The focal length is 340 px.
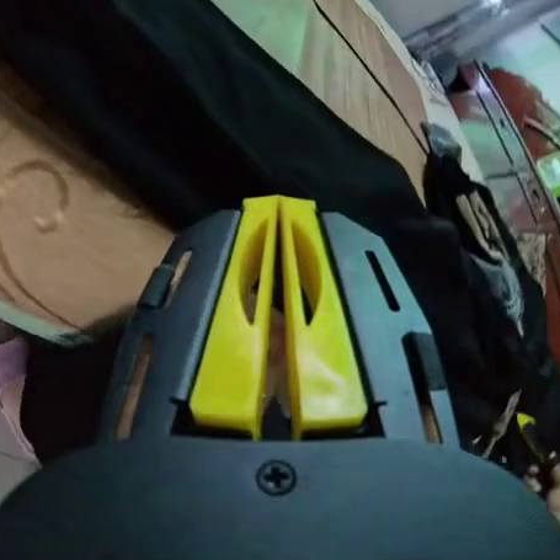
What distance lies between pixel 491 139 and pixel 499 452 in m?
1.340

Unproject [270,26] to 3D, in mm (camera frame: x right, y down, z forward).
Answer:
(-15, -380, 429)

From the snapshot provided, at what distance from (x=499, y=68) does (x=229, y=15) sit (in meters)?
2.196

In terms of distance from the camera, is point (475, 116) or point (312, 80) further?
point (475, 116)

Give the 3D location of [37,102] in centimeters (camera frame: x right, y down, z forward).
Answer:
(-15.0, -10.0, 16.0)

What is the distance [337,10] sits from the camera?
0.743 m

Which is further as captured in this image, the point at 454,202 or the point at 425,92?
the point at 425,92

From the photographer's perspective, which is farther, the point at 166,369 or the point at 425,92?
the point at 425,92

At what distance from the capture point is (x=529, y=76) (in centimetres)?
151.4

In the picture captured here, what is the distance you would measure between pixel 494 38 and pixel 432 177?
2.051 metres

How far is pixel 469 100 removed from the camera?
1.542m

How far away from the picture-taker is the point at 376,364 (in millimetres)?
74

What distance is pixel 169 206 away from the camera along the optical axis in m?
0.215

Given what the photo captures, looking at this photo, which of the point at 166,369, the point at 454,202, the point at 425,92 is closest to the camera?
the point at 166,369

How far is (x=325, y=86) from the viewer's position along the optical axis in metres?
0.511

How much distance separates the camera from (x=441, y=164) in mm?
822

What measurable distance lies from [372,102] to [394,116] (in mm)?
128

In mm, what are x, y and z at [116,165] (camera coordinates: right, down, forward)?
(-103, -68, 192)

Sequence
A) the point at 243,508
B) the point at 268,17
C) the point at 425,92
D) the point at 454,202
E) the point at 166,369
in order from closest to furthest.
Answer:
the point at 243,508, the point at 166,369, the point at 268,17, the point at 454,202, the point at 425,92

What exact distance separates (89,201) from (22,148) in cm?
5.2

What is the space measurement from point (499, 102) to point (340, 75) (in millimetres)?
1446

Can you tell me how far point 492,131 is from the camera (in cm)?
138.8

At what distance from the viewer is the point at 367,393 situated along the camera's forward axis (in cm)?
7.1
